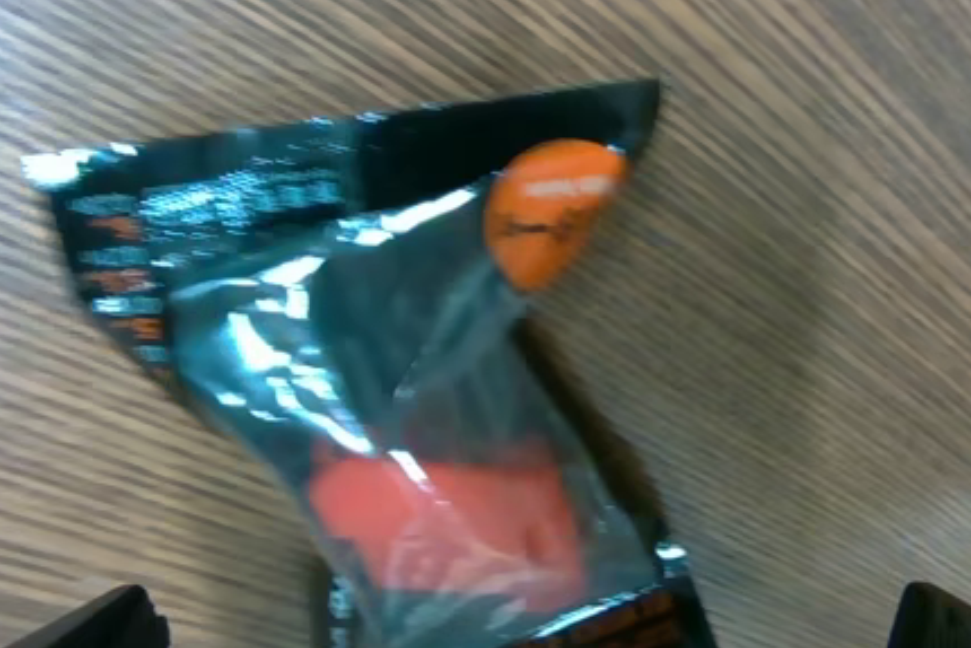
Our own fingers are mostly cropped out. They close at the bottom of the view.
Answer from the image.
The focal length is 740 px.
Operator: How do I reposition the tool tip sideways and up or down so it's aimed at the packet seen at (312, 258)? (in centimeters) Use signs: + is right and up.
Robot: -2.6, 4.4
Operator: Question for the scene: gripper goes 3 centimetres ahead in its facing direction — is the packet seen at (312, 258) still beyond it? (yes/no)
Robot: no
